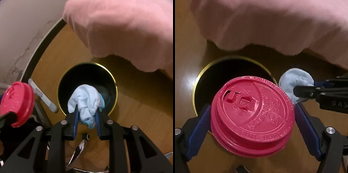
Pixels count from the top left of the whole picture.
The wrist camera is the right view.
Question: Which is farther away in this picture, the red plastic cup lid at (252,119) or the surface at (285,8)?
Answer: the surface at (285,8)

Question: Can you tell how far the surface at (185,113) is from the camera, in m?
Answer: around 0.475 meters

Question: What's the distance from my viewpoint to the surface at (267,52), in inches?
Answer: around 27.2 inches

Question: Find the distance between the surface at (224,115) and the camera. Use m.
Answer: around 0.100 meters

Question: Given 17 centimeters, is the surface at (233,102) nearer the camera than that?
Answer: yes

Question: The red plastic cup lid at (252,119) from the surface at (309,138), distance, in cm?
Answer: around 4.8 centimeters

